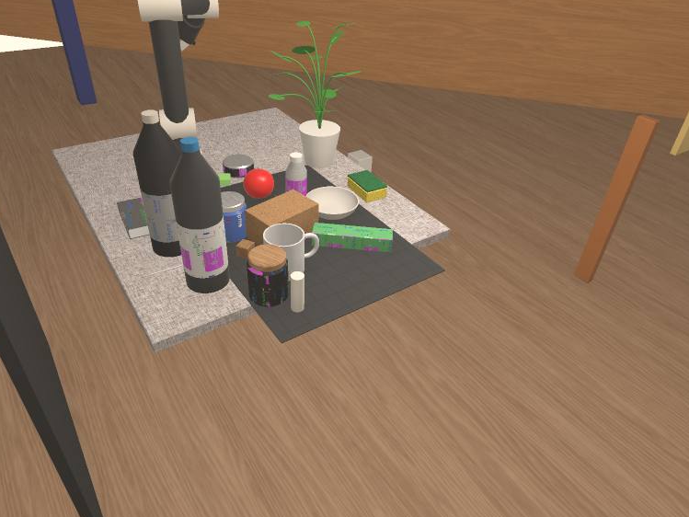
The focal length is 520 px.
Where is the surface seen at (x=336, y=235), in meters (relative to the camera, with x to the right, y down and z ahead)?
(-0.019, -0.051, 1.179)

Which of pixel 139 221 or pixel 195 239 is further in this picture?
pixel 139 221

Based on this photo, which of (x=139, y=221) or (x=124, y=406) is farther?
(x=124, y=406)

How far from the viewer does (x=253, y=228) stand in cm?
117.0

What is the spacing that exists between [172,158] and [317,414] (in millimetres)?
993

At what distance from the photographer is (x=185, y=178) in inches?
35.75

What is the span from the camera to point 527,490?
4.963ft

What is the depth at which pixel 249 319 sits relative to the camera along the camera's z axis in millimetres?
2012

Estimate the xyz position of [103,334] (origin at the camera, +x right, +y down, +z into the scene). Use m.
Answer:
(-0.882, 0.277, 1.913)

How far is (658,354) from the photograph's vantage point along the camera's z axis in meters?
1.973

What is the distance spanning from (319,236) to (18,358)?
24.37 inches

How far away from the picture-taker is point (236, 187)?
139.7cm

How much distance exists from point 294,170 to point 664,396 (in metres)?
1.517

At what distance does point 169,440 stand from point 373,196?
95.8 cm

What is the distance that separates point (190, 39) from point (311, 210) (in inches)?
32.74

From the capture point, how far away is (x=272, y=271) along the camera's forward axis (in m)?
0.978

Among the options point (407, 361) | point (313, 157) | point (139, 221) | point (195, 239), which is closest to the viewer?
point (195, 239)

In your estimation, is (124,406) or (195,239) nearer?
(195,239)

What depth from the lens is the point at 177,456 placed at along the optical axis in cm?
154.2

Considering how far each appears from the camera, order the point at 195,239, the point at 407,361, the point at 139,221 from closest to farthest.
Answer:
1. the point at 195,239
2. the point at 139,221
3. the point at 407,361

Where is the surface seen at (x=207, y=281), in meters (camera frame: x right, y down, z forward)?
(-0.272, 0.046, 1.035)

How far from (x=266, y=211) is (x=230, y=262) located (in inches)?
5.49

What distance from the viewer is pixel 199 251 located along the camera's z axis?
98.9 cm
